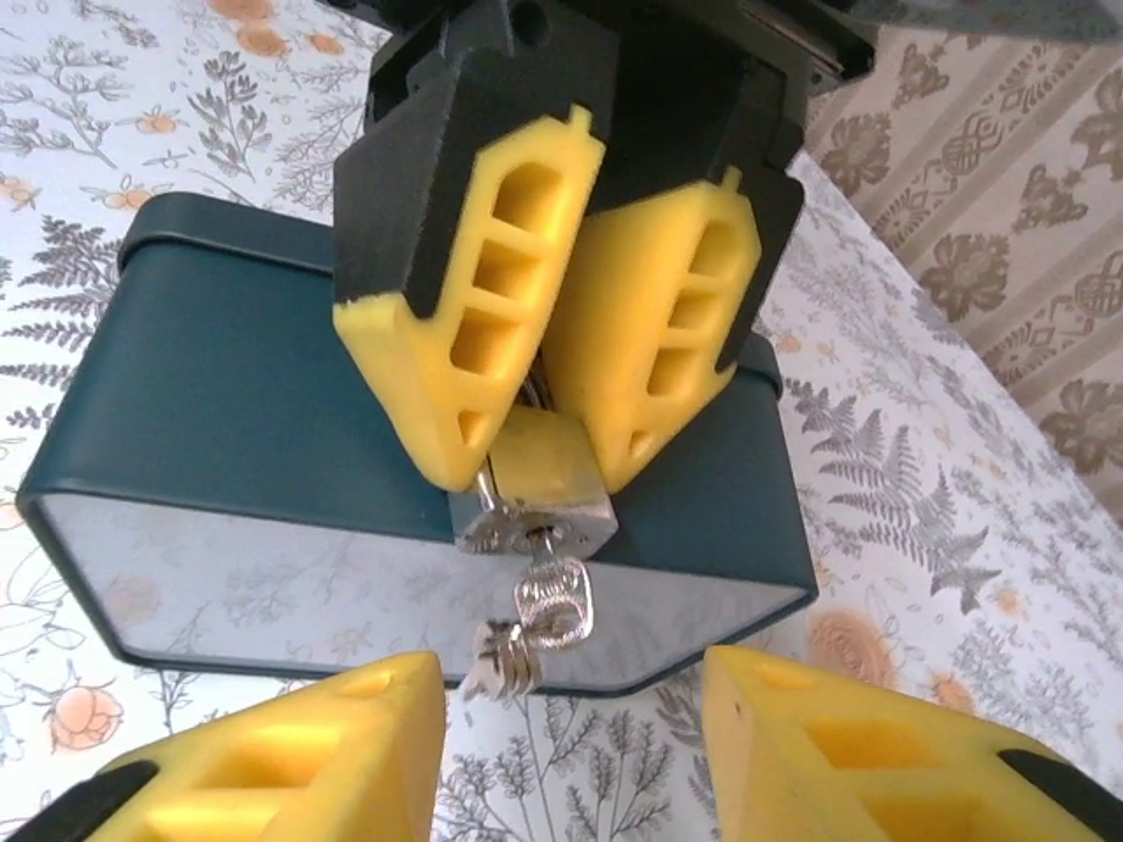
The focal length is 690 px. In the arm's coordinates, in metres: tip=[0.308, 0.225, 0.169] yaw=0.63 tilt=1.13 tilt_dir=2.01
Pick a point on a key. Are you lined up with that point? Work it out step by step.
Key: at (553, 602)
Spot straight below the gripper: (385, 826)
Offset right in the image: about 0.003 m
Offset up in the image: about 0.020 m
Image right, in the arm's axes = (cos(yaw), sin(yaw)) = (cos(0.63), sin(0.63)) = (0.808, 0.589)
Image up, in the arm's axes = (-sin(yaw), cos(yaw)) = (-0.589, 0.808)
Move = offset right * image right + offset up * image up = 0.003 * (0.808, 0.589) + 0.020 * (-0.589, 0.808) = (-0.009, 0.018) m
New position = tip + move = (0.308, 0.225) + (-0.009, 0.018) = (0.299, 0.243) m
Distance to move = sqrt((-0.009)^2 + 0.018^2) = 0.02012 m
Lined up (within 0.02 m)? 0.02012 >= 0.02, so no
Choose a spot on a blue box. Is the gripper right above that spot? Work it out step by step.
Blue box: at (265, 369)
Spot straight below the gripper: (385, 826)
Offset right in the image: about -0.054 m
Offset up in the image: about 0.065 m
Image right, in the arm's axes = (cos(yaw), sin(yaw)) = (cos(0.63), sin(0.63)) = (0.808, 0.589)
Image up, in the arm's axes = (-sin(yaw), cos(yaw)) = (-0.589, 0.808)
Move = offset right * image right + offset up * image up = -0.054 * (0.808, 0.589) + 0.065 * (-0.589, 0.808) = (-0.082, 0.021) m
New position = tip + move = (0.308, 0.225) + (-0.082, 0.021) = (0.226, 0.246) m
Distance to move = sqrt((-0.082)^2 + 0.021^2) = 0.085 m
Lined up (within 0.02 m)? 0.085 >= 0.02, so no
